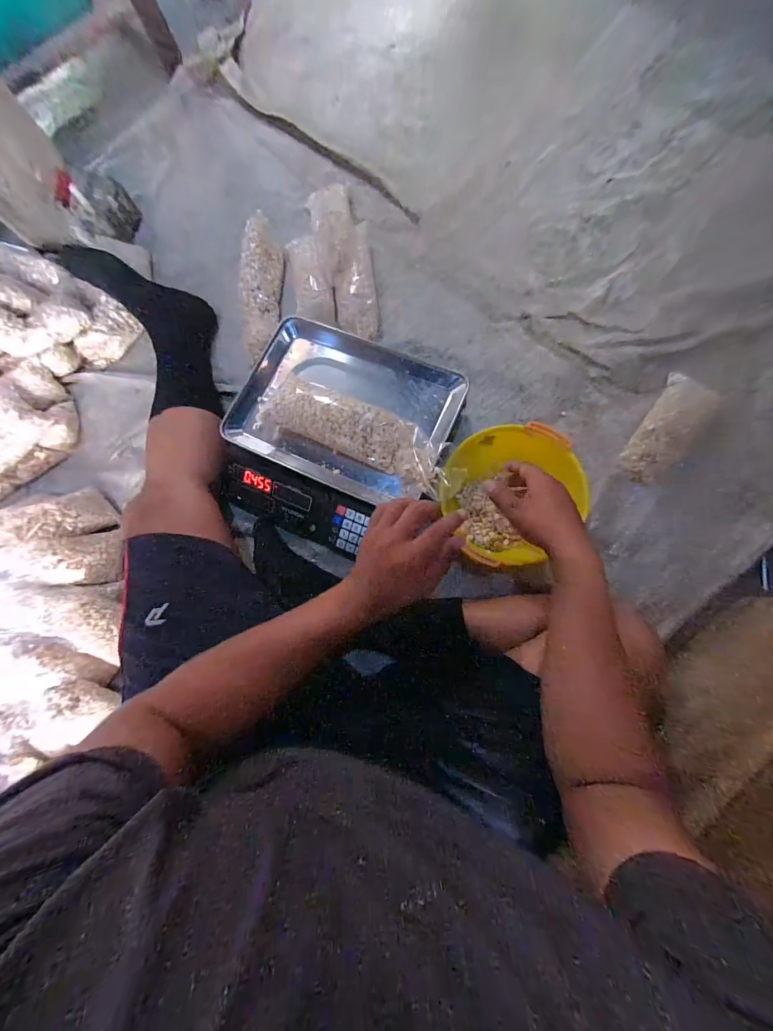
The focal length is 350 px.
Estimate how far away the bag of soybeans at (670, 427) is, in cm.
57.6
